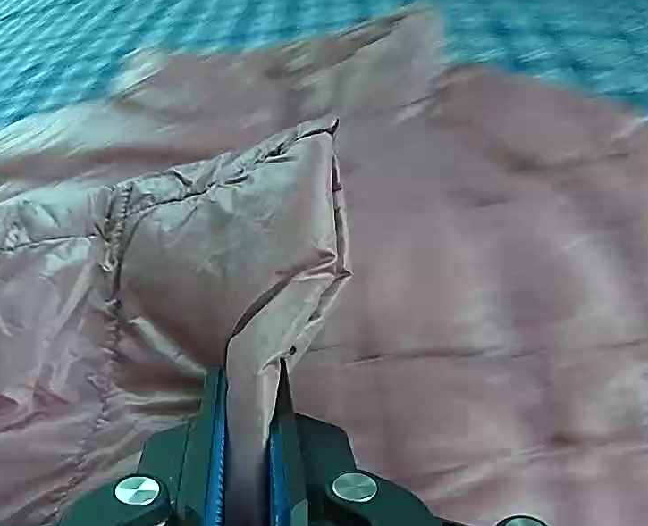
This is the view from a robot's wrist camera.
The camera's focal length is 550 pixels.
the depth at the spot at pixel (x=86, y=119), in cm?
Approx. 29.5 cm.
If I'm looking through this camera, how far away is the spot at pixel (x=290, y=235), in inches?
Approx. 5.4 in.
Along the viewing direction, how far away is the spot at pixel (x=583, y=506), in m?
Approx. 0.136 m.
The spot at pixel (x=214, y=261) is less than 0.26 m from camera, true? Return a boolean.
True
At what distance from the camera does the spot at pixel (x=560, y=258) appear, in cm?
Approx. 20.2 cm.
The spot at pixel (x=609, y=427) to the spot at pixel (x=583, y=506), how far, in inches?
Approx. 1.1 in.
